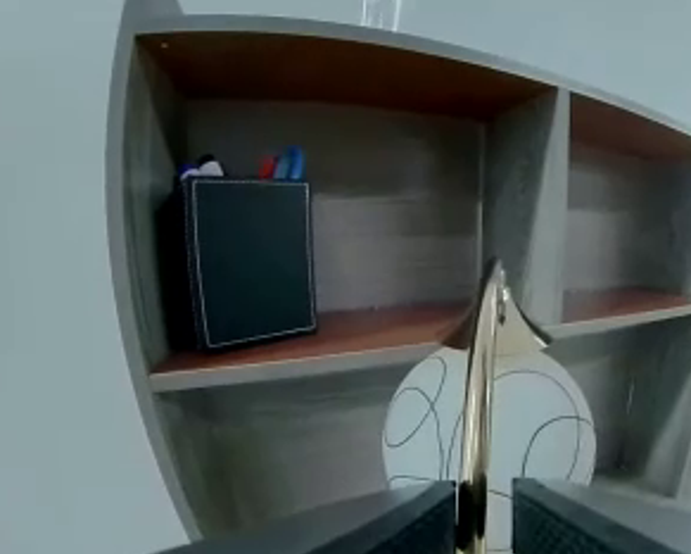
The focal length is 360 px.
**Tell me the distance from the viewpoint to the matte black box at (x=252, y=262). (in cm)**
Approximately 24.9 cm

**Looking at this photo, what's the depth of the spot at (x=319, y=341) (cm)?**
Approximately 25.8 cm

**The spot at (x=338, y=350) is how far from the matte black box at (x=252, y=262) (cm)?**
Approximately 8.0 cm

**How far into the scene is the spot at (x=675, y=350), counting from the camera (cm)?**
Approximately 34.2 cm

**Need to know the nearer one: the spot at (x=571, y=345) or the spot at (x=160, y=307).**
The spot at (x=160, y=307)

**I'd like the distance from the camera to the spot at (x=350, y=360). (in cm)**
Approximately 22.9 cm

